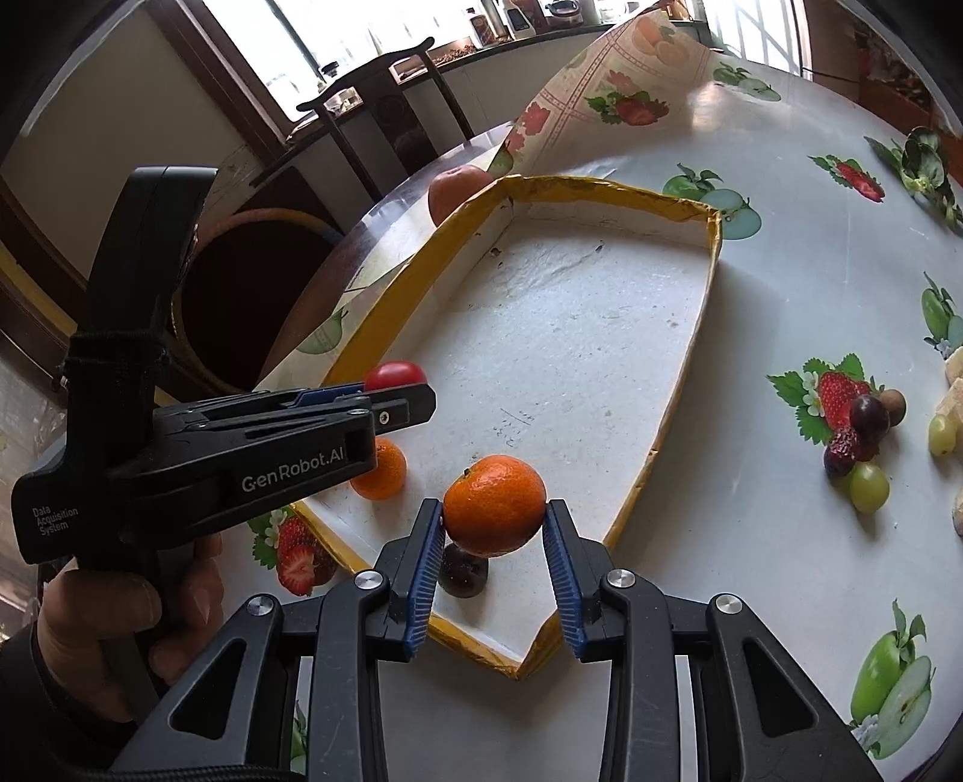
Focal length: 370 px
- Of the tangerine @ (493, 509) and the red tomato @ (396, 373), is the red tomato @ (396, 373) the one that isn't nearer the camera?
A: yes
B: no
- A
- Under the convention that brightness falls off with distance from the lens in a depth image, which object shows up more dimly, the tangerine @ (493, 509) or the red tomato @ (396, 373)?
A: the red tomato
B: the tangerine
- A
- If the items were numbered upward starting from the bottom of the picture, which of the tangerine @ (493, 509) or the red tomato @ (396, 373) gets the smaller number?
A: the red tomato
B: the tangerine
- B
